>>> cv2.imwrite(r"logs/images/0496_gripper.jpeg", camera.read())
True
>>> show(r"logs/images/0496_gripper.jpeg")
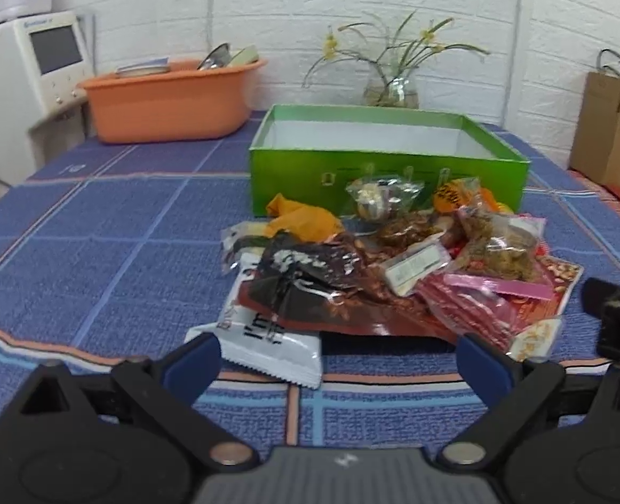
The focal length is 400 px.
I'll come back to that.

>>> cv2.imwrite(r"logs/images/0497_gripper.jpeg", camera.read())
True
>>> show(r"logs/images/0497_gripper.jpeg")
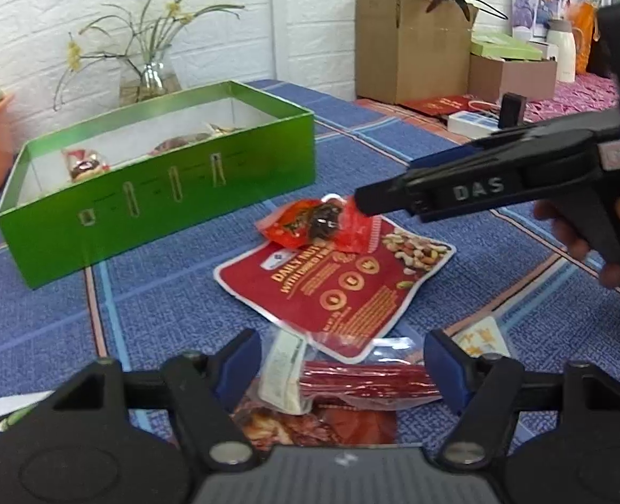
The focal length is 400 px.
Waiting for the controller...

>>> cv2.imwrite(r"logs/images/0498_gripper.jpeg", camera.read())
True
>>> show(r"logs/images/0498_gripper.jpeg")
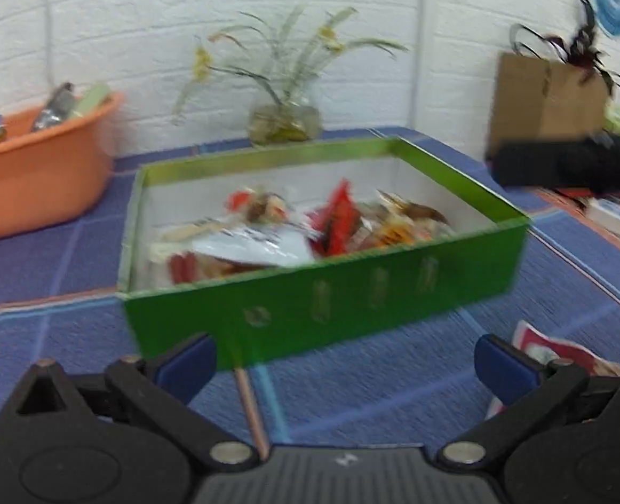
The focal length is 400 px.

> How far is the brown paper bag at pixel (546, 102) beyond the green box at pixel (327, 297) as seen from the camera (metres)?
Around 0.404 m.
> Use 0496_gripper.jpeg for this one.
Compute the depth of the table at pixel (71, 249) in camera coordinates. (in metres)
Around 0.335 m.
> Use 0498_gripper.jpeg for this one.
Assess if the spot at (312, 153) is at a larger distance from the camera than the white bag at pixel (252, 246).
Yes.
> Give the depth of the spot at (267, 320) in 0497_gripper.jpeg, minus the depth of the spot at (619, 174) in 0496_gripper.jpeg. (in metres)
-0.450 m.
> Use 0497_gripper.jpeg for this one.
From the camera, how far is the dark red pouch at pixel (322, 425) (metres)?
Around 0.169 m.
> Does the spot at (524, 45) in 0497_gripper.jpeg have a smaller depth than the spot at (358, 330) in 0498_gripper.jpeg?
No.
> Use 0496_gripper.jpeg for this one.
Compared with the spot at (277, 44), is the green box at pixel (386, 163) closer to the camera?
Yes.
